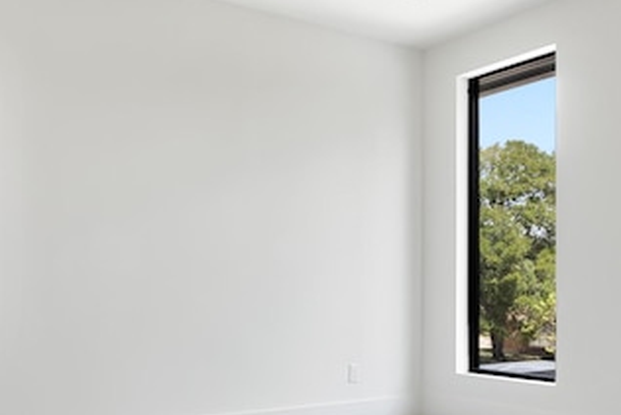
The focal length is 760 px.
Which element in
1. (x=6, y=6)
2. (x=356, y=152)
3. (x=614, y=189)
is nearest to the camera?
(x=6, y=6)

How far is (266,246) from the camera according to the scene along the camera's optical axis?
4502 millimetres

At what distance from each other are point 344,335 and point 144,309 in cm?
143

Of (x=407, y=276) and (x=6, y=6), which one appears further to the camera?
(x=407, y=276)

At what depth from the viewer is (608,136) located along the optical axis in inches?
170

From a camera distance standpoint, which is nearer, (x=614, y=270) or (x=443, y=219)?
(x=614, y=270)

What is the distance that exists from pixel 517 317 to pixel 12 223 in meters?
3.03

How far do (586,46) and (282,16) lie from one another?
1.69 meters

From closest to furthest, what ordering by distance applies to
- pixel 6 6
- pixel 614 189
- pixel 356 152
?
pixel 6 6
pixel 614 189
pixel 356 152

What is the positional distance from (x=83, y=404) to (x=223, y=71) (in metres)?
2.01

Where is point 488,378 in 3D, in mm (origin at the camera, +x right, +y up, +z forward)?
(1065, -1048, 4800)

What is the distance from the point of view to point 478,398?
4.83 m

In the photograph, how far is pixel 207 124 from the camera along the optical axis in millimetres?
4302

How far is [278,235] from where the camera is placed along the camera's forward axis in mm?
4568

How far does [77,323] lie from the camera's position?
3687 millimetres

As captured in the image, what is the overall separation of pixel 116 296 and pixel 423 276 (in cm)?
226

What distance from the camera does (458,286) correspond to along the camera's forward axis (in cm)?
506

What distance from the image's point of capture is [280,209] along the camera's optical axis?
4.59 metres

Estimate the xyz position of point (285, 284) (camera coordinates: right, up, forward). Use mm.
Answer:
(-154, -462, 4573)

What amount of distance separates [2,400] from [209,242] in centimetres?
141

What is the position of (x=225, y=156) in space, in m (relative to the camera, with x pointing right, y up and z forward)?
(-0.49, 0.29, 4.36)

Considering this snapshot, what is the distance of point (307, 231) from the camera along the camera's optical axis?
471cm

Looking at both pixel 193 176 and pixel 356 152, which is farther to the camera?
pixel 356 152
